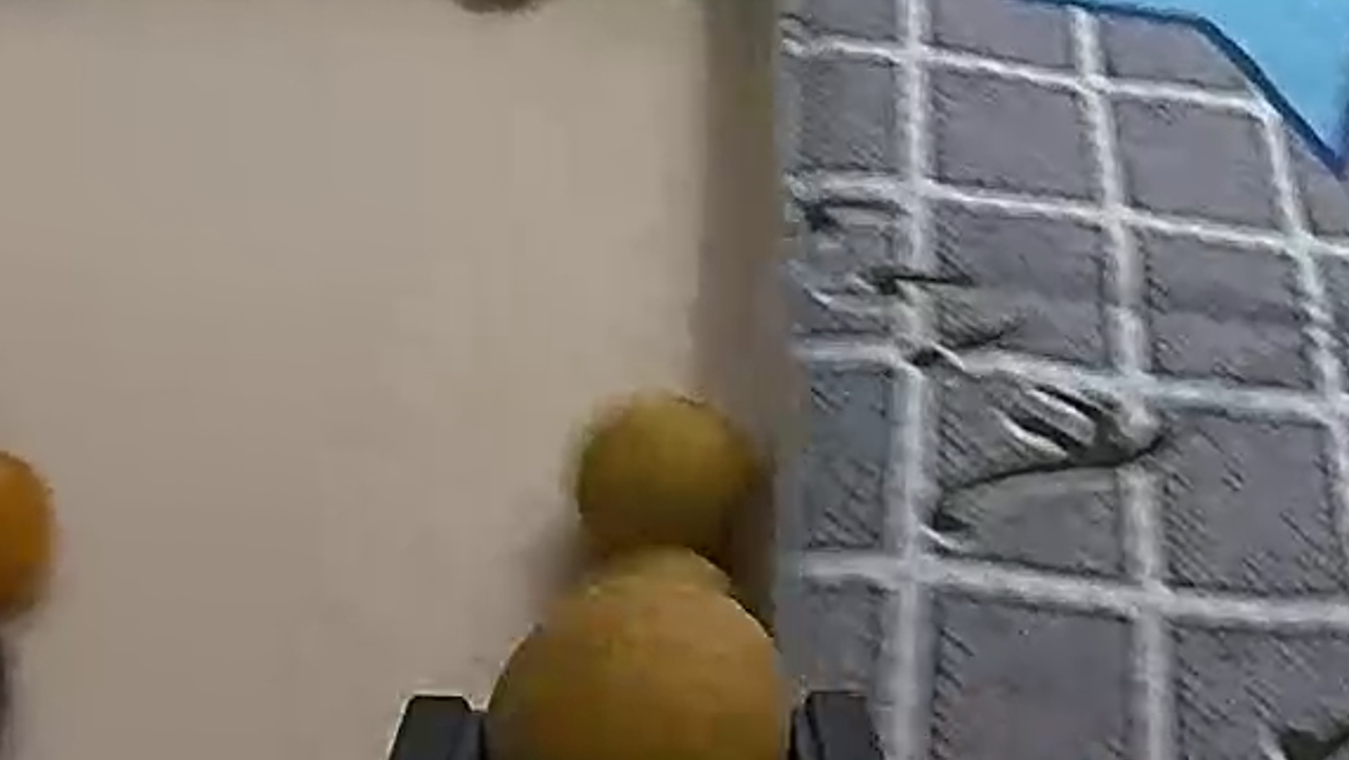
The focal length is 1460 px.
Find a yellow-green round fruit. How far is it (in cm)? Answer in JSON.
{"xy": [642, 713], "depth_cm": 10.8}
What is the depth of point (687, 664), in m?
0.110
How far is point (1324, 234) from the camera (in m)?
0.265
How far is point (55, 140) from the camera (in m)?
0.273
